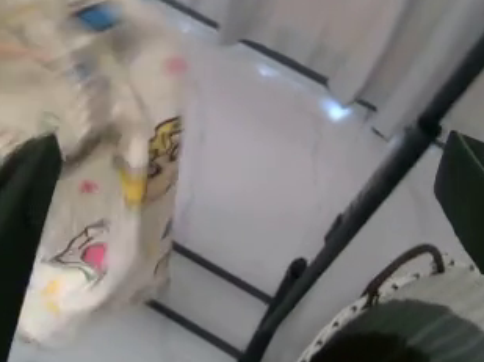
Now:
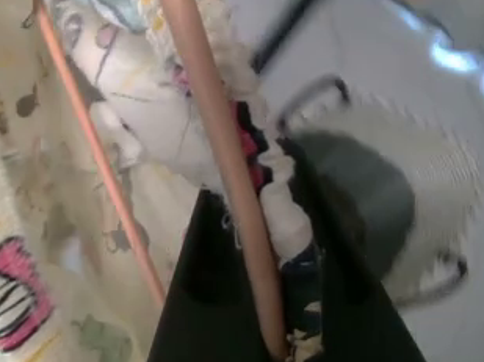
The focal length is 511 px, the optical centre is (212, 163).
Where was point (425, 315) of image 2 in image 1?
out of view
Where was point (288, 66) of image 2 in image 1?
[368, 228]
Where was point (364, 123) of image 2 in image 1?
[461, 290]
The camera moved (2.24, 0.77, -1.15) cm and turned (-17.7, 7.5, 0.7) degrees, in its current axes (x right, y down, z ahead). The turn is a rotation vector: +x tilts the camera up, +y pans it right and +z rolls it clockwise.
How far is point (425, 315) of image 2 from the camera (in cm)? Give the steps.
Match in image 1: out of view, so can't triangulate
Depth ~ 123.7 cm
